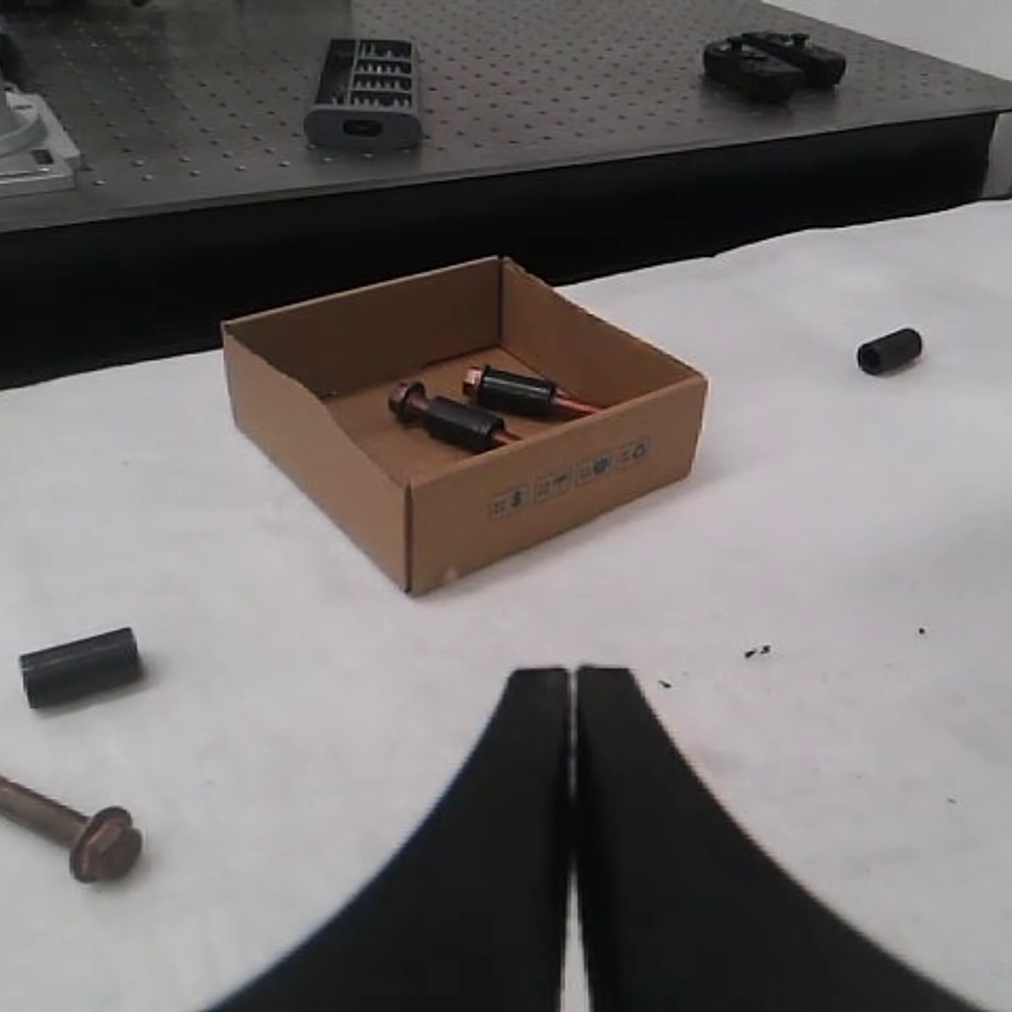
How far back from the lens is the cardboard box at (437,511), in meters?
Its depth is about 0.372 meters.

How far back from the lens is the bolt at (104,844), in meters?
Its depth is about 0.270 meters.

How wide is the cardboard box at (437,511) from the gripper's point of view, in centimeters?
Maybe 17.5 centimeters.

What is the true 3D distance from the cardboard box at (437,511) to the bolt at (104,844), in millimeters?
~149 millimeters

